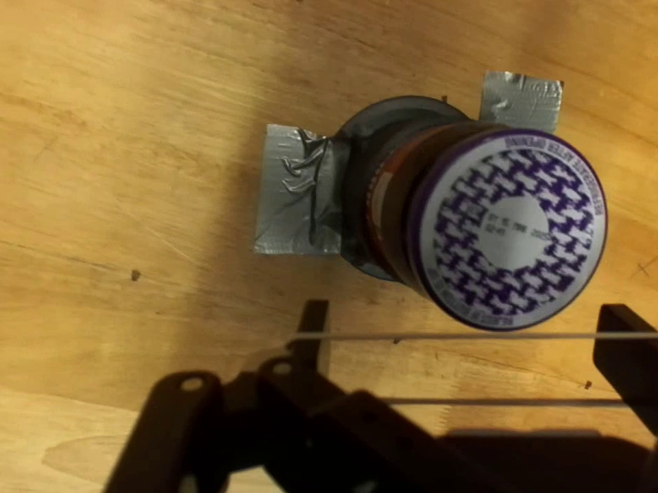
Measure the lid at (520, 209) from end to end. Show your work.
Physical size ≈ 6.4 cm
Endpoints: (448, 312), (567, 143)
Apparent size = sqrt((567 - 448)^2 + (312 - 143)^2) = 207 px
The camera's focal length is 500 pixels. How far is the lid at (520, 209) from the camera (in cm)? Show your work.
Distance from the camera = focal length * physical size / apparent size = 500 * 6.4 / 207 = 15.5 cm
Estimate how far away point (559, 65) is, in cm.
29.0
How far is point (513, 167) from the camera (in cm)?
15.4
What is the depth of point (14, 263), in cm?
26.1
